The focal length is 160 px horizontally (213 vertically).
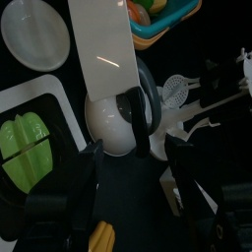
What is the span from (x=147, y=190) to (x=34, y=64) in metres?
0.291

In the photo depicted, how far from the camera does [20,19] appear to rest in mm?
266

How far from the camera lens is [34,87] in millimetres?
243

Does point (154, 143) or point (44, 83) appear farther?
point (154, 143)

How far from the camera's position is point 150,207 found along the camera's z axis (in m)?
0.344

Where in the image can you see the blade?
(103,44)

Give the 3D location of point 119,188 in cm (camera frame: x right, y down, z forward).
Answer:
(-1.3, 9.5, 31.5)

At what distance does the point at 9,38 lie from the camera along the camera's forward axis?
0.824ft

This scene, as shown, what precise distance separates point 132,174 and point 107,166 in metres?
0.060

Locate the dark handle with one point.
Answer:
(137, 114)

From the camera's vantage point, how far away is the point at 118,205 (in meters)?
0.307

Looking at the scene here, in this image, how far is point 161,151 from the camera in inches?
15.07

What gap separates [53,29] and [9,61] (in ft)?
0.295

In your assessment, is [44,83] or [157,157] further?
[157,157]

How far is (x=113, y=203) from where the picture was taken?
0.991ft

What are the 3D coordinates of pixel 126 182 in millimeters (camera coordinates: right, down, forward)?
(1, 89, 326)

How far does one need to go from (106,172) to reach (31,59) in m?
0.204

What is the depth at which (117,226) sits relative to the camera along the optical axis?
0.973ft
